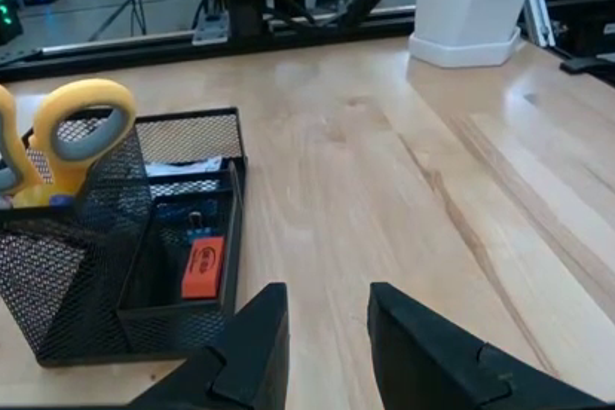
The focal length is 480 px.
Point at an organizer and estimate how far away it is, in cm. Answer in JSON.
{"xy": [82, 260], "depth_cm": 22.1}
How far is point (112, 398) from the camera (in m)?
0.236
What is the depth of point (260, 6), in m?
0.675
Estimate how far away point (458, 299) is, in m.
0.267
